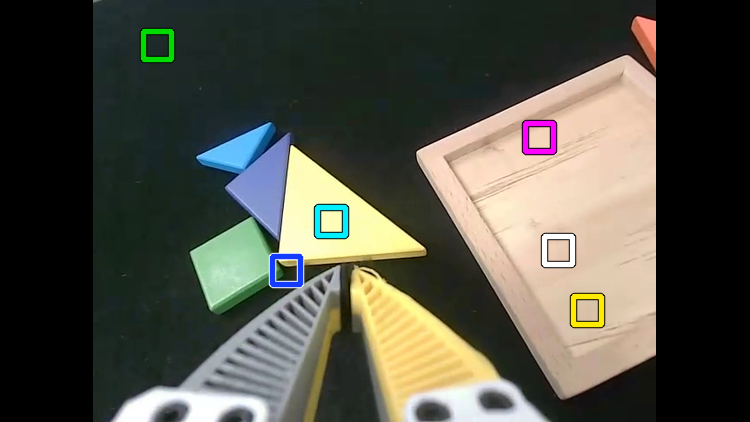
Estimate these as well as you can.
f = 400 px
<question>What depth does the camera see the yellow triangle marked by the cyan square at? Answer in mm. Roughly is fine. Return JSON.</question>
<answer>{"value_mm": 181}</answer>
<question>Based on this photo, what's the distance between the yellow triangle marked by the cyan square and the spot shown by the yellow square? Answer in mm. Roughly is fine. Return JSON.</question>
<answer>{"value_mm": 109}</answer>
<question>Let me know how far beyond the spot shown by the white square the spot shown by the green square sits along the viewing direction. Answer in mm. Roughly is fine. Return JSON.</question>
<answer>{"value_mm": 125}</answer>
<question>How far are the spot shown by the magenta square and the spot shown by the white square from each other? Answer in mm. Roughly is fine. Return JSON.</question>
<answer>{"value_mm": 56}</answer>
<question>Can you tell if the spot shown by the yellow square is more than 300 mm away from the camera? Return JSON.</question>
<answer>{"value": false}</answer>
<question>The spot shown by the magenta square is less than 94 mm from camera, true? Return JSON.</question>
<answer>{"value": false}</answer>
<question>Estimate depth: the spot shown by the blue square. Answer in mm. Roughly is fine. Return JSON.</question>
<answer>{"value_mm": 181}</answer>
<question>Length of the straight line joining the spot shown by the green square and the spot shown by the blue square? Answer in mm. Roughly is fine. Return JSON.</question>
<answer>{"value_mm": 215}</answer>
